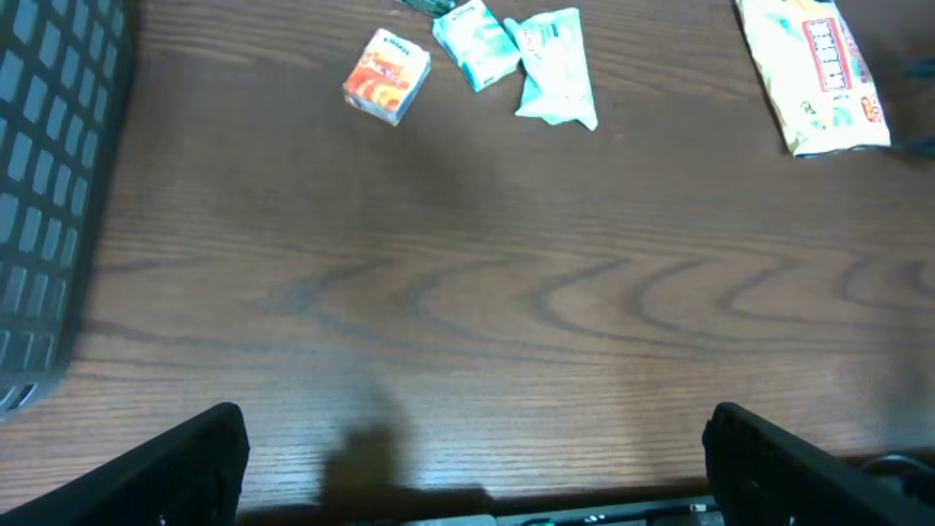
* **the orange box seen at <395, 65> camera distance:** 0.421 m
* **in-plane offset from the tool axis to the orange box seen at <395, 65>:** left 0.067 m, up 0.046 m
